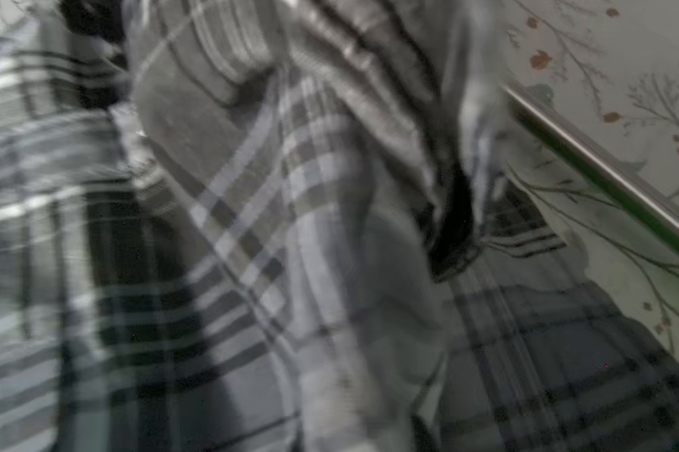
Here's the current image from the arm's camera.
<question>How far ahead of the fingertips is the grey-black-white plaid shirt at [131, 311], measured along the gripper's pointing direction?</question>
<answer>Around 3.3 cm</answer>
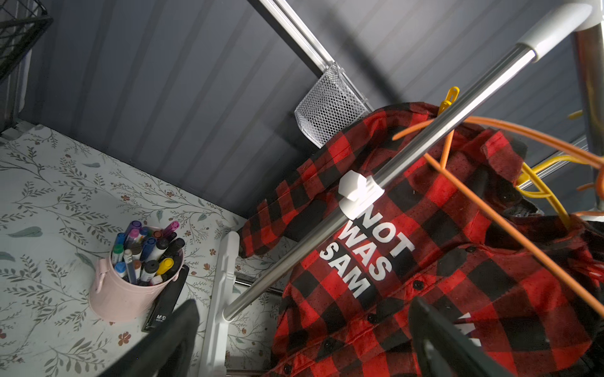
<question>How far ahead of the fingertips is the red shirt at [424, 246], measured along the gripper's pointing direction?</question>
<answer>Around 17.9 cm</answer>
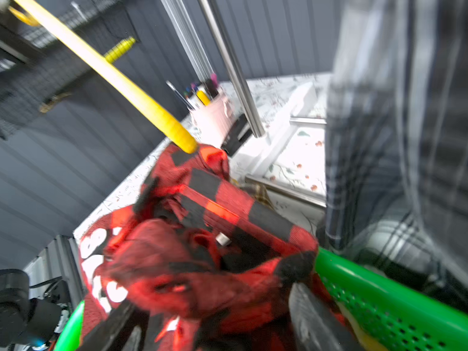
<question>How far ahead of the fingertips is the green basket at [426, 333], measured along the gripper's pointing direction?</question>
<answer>Around 1.9 cm</answer>
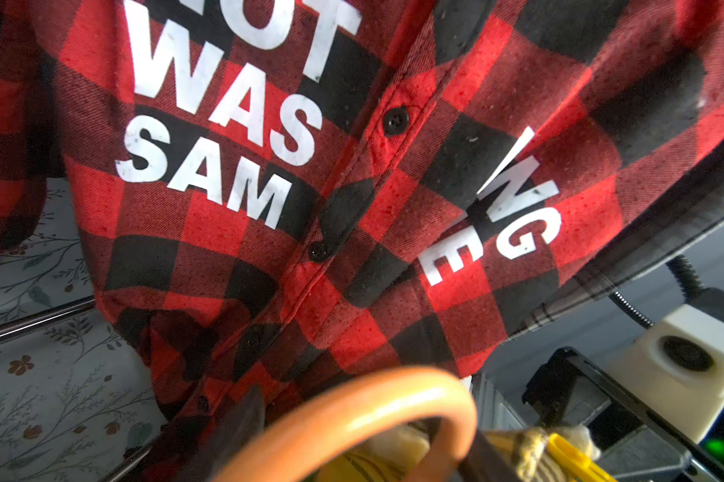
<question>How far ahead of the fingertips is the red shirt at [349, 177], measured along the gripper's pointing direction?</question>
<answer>Around 9.2 cm</answer>
